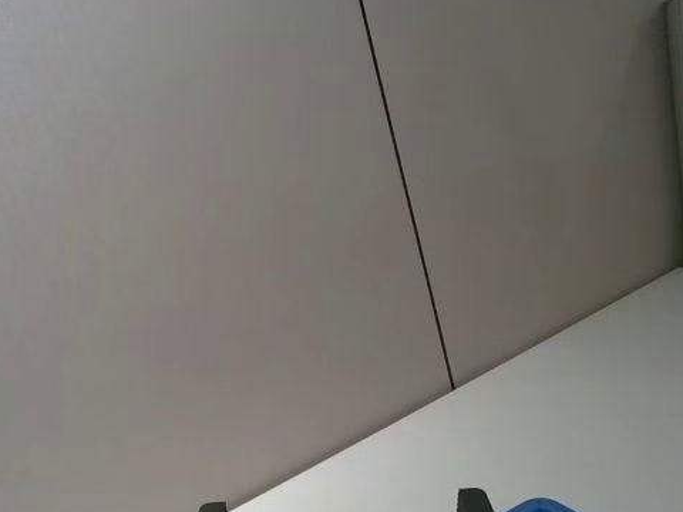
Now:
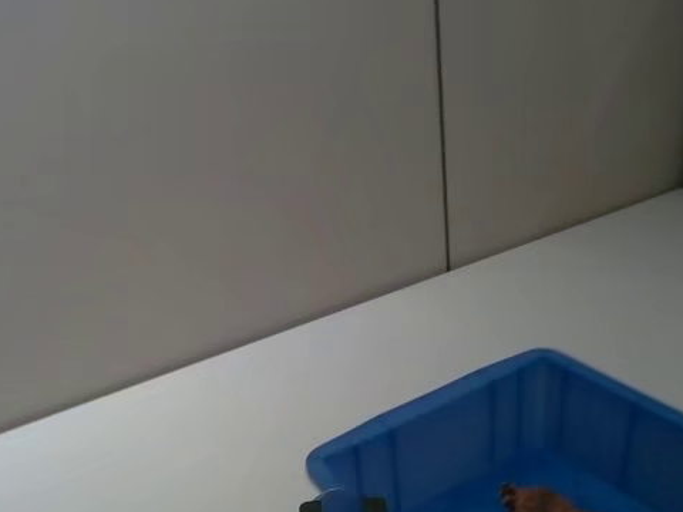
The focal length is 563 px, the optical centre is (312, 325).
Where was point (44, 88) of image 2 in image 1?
[39, 291]
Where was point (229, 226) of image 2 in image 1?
[226, 384]
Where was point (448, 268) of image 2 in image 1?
[453, 385]
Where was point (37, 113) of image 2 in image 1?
[34, 313]
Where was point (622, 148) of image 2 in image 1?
[608, 242]
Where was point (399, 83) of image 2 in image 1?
[373, 224]
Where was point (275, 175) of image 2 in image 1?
[265, 329]
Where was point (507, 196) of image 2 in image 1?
[500, 307]
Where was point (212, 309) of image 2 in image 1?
[219, 465]
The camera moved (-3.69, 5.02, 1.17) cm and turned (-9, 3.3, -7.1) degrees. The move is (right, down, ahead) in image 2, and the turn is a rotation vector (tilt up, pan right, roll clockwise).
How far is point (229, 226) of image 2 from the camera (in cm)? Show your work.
Match in image 1: (226, 384)
Lens distortion: small
Without the rotation = (226, 384) rotated by (9, -3.3, 7.1) degrees = (192, 282)
Shift in y = 282 - 226 = 56 px
Pixels from centre = 282 - 325 = -43 px
Depth = (focal length * move down - pixels from centre * move ahead) / shift = (563 * 5.02 - (-43) * 1.17) / 56 = (2826.26 - (-50.31)) / 56 = 2876.57 / 56 = 51.4 cm
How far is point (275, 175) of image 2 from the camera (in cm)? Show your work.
Match in image 1: (265, 329)
Lens distortion: small
Without the rotation = (265, 329) rotated by (9, -3.3, 7.1) degrees = (237, 232)
Shift in y = 232 - 175 = 57 px
Pixels from centre = 232 - 325 = -93 px
Depth = (focal length * move down - pixels from centre * move ahead) / shift = (563 * 5.02 - (-93) * 1.17) / 57 = (2826.26 - (-108.81)) / 57 = 2935.07 / 57 = 51.5 cm
